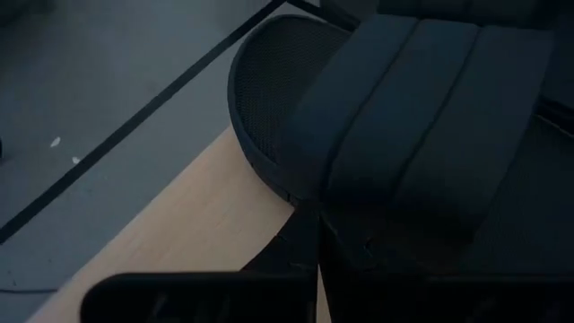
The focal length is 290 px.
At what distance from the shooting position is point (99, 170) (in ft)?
3.927

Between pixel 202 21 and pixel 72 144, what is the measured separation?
0.934 metres

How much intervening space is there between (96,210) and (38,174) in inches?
16.12

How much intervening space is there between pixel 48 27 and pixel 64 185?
112.6 cm

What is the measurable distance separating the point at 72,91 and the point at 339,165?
71.20 inches

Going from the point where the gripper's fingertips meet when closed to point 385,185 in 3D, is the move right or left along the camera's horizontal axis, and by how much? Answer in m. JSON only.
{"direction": "right", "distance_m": 0.023}

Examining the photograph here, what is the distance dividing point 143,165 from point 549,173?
4.203ft

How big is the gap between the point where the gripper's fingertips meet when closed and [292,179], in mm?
17

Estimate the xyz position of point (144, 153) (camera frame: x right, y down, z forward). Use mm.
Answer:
(-605, -45, 1216)

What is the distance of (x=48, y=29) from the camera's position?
168.7 centimetres

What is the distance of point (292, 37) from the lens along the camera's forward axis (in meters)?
0.155

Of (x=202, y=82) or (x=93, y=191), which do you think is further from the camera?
(x=202, y=82)

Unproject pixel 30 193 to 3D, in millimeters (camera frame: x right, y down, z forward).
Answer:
(-1102, 123, 1227)

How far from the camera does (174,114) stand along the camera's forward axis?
1.299m

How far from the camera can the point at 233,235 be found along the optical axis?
13.1cm

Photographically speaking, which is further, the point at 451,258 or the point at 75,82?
the point at 75,82

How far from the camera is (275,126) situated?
0.422 feet

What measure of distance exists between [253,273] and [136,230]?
0.120 meters

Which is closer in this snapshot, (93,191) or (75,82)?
(93,191)

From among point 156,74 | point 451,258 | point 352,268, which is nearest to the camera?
point 352,268

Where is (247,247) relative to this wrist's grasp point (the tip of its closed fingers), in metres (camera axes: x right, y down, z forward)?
(-0.029, 0.018, 0.019)

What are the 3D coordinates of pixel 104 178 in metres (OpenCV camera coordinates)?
(-0.755, 0.059, 1.179)

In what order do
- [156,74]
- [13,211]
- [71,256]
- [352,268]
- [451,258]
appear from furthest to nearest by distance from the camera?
[156,74] > [13,211] > [71,256] > [451,258] > [352,268]

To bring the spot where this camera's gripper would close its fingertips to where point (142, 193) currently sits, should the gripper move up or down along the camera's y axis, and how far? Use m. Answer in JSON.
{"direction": "down", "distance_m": 0.094}

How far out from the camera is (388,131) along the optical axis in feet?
0.339

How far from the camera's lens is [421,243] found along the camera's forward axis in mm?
105

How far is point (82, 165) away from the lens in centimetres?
123.5
